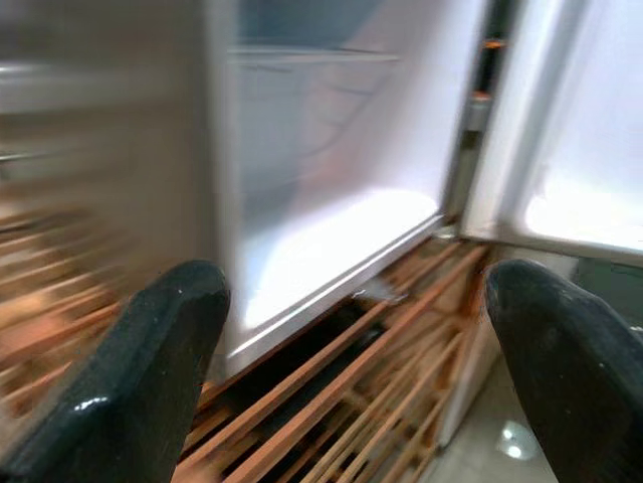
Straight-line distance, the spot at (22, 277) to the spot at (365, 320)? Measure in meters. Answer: 0.32 meters
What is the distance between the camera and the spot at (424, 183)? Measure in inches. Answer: 21 inches
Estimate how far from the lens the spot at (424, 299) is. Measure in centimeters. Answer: 45 centimeters
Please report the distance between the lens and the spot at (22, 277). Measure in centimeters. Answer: 37 centimeters
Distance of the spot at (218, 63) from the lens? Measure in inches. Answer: 7 inches
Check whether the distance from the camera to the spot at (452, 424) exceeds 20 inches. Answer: yes
